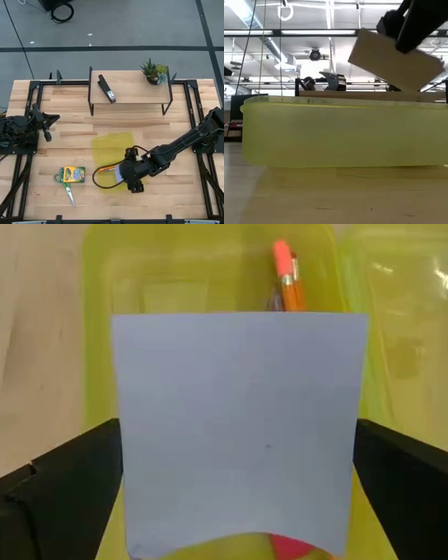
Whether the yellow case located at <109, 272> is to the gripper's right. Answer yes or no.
no
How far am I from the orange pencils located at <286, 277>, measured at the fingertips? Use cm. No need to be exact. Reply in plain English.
The gap is 14 centimeters.
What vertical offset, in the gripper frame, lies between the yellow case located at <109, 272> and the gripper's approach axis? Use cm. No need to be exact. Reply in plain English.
Go 4 centimeters up.
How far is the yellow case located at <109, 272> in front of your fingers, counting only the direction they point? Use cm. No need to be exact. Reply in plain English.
The yellow case located at <109, 272>: 14 centimeters.
